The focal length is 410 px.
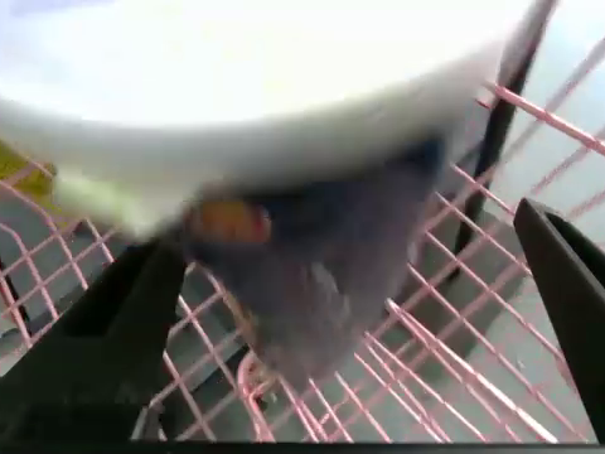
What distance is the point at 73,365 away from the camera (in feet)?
0.237

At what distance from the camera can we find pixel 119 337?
7.8 cm

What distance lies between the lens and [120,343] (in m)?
0.077

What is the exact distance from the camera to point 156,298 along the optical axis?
94 millimetres
